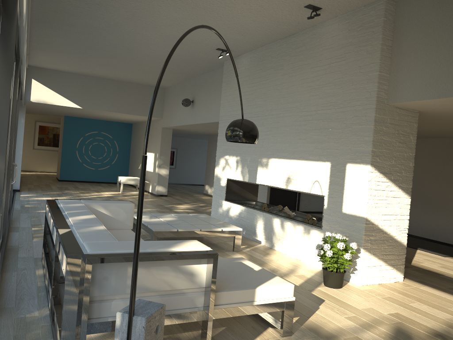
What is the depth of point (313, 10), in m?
4.495
